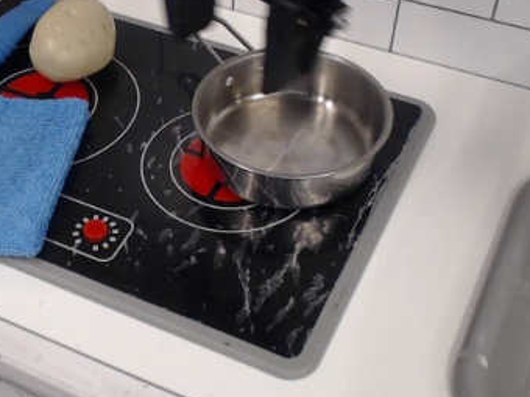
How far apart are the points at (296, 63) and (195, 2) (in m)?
0.058
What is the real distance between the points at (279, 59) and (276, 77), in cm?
1.0
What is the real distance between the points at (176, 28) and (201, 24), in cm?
1.6
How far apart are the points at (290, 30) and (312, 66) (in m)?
0.039
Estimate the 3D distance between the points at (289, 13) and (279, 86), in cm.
3.9
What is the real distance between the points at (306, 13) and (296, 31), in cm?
0.8
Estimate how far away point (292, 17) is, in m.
0.368
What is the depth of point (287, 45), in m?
0.377
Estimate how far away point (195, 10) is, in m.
0.431
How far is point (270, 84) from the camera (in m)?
0.400
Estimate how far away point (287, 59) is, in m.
0.383
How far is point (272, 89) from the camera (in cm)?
40.0
